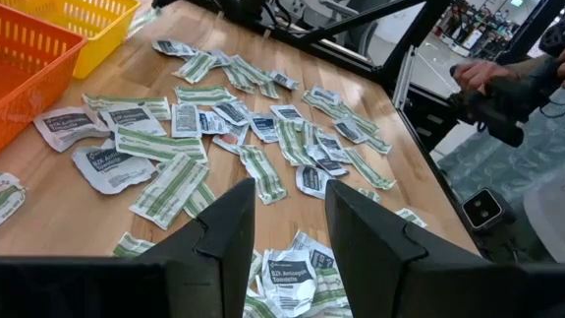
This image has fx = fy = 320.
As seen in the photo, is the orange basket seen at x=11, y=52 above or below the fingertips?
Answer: above
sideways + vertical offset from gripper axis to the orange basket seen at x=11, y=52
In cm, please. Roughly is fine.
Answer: left: 26, up: 3
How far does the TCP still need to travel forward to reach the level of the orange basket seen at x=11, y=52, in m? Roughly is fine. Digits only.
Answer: 0.22
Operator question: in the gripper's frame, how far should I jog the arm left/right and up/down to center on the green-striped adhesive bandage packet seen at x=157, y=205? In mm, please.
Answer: left: 100, down: 84
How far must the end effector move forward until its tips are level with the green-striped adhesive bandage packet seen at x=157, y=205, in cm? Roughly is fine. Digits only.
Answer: 14
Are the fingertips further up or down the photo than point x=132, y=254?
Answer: up
